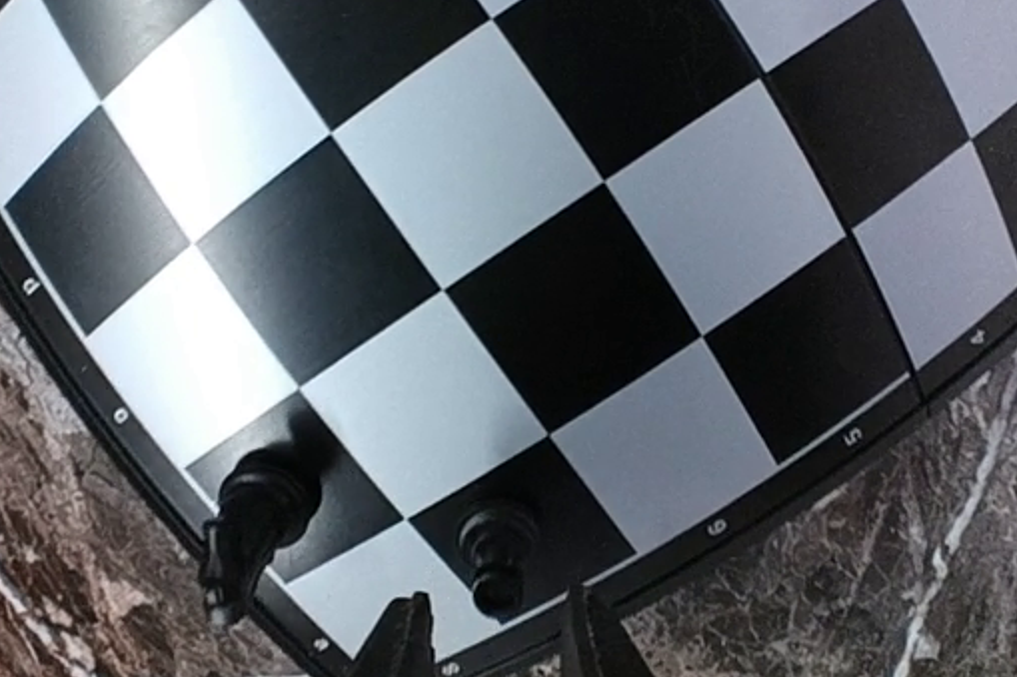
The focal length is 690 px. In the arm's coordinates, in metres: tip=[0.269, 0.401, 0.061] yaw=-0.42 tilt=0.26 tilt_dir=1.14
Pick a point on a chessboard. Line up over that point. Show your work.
Chessboard: at (582, 158)
Going straight down, the gripper lands at: (497, 564)
Error right in the picture ≈ 0.013 m
Error up in the picture ≈ 0.067 m
Picture right, in the arm's axes = (cos(yaw), sin(yaw)) = (cos(-0.42), sin(-0.42)) = (0.913, -0.408)
Picture up, in the arm's axes = (-sin(yaw), cos(yaw)) = (0.408, 0.913)
Move = error right × picture right + error up × picture up = 0.013 × (0.913, -0.408) + 0.067 × (0.408, 0.913) = (0.039, 0.056) m
New position = tip + move = (0.269, 0.401) + (0.039, 0.056) = (0.308, 0.457) m
Length of the move = √(0.039² + 0.056²) = 0.068 m
Lined up before the move (within 0.02 m)? 0.068 ≥ 0.02, so no
